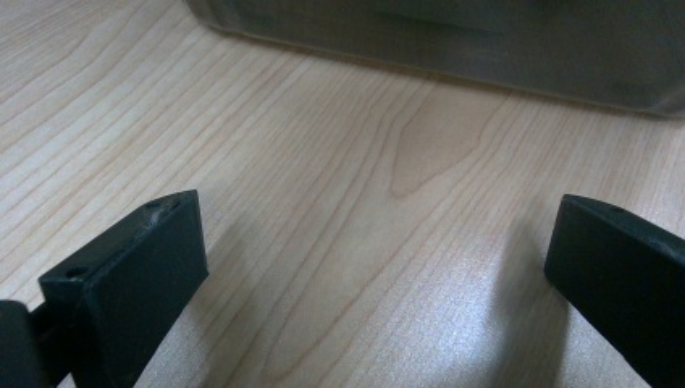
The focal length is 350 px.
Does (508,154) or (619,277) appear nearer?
(619,277)

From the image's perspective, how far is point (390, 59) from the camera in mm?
125

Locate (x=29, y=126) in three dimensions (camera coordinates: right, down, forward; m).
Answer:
(-0.103, -0.022, 0.114)

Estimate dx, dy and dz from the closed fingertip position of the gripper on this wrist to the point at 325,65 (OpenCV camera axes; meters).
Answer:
(-0.016, -0.052, 0.012)

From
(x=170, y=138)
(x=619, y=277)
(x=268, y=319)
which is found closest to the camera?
(x=619, y=277)

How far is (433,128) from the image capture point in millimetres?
112

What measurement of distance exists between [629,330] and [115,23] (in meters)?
0.183

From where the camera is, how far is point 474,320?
8.8cm

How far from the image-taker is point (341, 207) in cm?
10.2

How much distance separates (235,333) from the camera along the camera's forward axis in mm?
88

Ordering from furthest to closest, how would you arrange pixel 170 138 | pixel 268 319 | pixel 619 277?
pixel 170 138, pixel 268 319, pixel 619 277

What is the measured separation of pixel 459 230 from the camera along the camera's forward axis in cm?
9.9

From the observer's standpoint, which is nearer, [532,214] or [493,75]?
[532,214]

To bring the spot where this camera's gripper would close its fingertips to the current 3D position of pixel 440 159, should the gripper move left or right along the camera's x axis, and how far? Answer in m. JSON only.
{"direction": "right", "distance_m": 0.020}

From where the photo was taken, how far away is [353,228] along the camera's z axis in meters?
0.099

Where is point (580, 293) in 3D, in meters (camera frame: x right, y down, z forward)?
(0.052, 0.022, 0.075)

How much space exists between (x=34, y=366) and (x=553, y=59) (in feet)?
0.516

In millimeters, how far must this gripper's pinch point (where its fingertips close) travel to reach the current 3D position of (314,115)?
38

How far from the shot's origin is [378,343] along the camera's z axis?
0.087 metres

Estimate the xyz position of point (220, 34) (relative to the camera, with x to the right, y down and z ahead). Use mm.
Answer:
(-45, -60, 132)

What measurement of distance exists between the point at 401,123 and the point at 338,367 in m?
0.074

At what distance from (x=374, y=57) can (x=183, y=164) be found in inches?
2.94

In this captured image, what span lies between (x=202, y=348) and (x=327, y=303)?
3.3 cm

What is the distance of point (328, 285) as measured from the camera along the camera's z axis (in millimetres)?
93

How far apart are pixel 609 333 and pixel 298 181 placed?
82mm

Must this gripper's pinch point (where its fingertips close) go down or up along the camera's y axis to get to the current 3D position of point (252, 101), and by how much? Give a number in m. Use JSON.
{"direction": "up", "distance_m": 0.038}

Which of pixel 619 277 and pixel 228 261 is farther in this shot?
pixel 228 261
